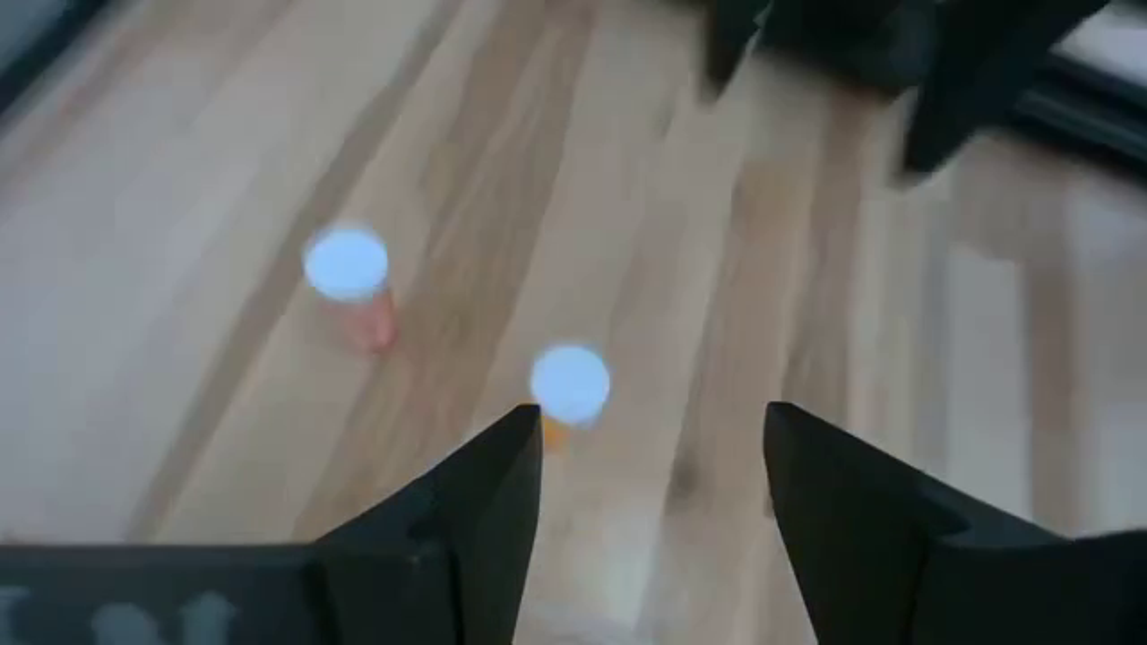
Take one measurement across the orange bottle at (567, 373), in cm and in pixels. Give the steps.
Real size ≈ 2.9 cm
Edges: (560, 344), (581, 429)
Size in the image = √((581 − 560)² + (429 − 344)²) = 88 px
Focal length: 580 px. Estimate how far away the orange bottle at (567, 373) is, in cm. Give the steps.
Distance = focal length × real size / size in the image = 580 × 2.9 / 88 = 19.1 cm
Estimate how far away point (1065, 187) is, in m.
0.368
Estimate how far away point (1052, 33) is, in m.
0.130
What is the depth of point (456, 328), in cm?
25.3
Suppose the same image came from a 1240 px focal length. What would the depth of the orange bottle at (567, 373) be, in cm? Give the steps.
Distance = focal length × real size / size in the image = 1240 × 2.9 / 88 = 40.9 cm
